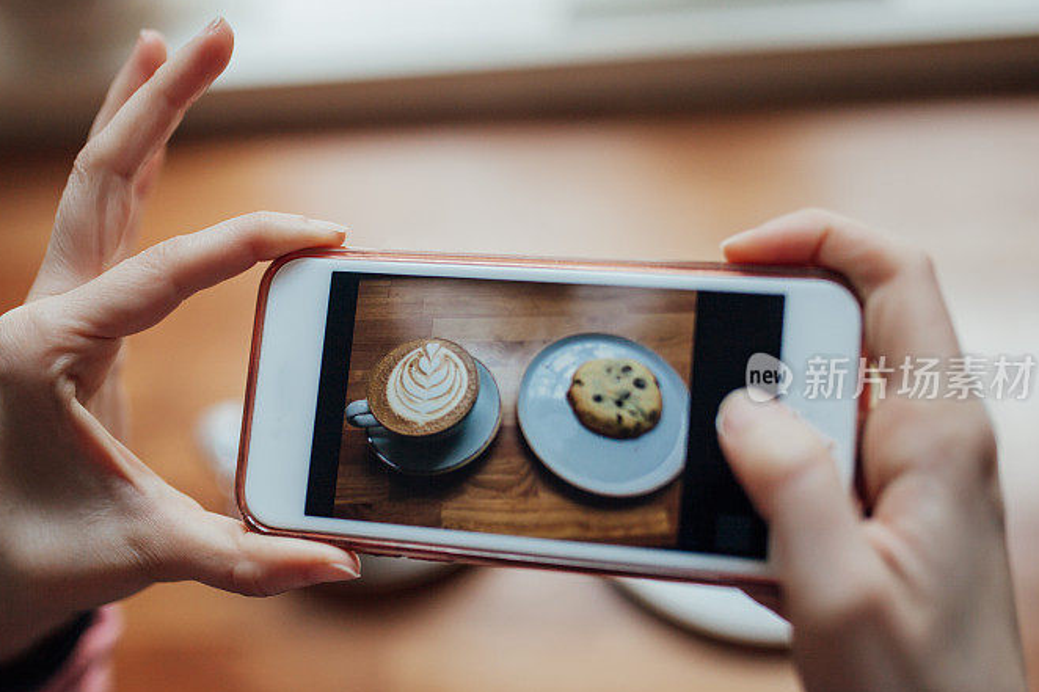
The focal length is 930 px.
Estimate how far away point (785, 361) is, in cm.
20.5
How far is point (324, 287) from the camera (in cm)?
22.1
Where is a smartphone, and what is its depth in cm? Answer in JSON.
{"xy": [528, 405], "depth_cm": 21.4}
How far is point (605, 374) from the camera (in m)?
0.210
